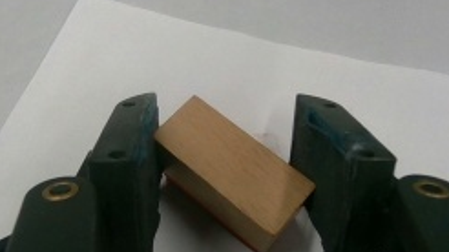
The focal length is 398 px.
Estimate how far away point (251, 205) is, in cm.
8.1
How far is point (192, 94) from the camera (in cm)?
12.2
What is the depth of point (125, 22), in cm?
13.5
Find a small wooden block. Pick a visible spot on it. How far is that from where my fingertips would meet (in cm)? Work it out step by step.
Where the fingertips would meet: at (224, 138), depth ≈ 10.8 cm
Small wooden block: at (232, 172), depth ≈ 8.3 cm
Forward = object depth − fingertip depth = 8.3 − 10.8 = -2.5 cm
Right of the fingertips ≈ 0.1 cm
Down from the fingertips ≈ 0.8 cm
Straight-line distance = √(forward² + right² + down²) = √((-2.5)² + 0.1² + 0.8²) = 2.6 cm
